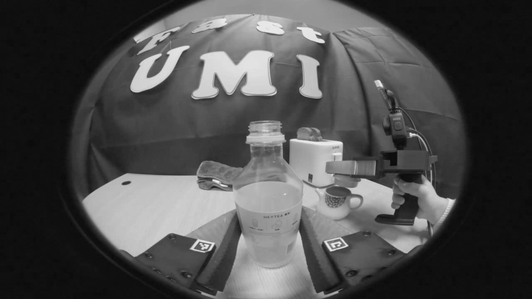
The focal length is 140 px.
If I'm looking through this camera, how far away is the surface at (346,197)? The surface at (346,197) has a depth from the camera of 8.4 in.
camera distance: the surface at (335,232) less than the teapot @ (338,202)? yes
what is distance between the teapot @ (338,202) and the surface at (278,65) The direct distance between the teapot @ (338,202) and the surface at (278,65) works out to 23.8 in.
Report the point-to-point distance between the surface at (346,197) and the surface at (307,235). The surface at (307,235) lies at a distance from the surface at (346,197) of about 7.3 in.
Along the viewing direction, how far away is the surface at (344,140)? From the viewpoint of this photo, the surface at (344,140) is 19.0 in away.
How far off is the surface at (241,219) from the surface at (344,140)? Measured in 3D, the distance from the surface at (344,140) to the surface at (241,219) is 20.8 in.
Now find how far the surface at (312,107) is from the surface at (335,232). The estimated distance from the surface at (312,107) to the surface at (335,232) is 21.0 in.
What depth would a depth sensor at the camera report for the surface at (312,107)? The estimated depth of the surface at (312,107) from the camera is 19.8 in.
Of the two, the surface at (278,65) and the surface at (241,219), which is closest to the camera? In the depth comparison of the surface at (278,65) and the surface at (241,219), the closer one is the surface at (241,219).
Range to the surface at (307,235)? The range from the camera to the surface at (307,235) is 3.2 in.
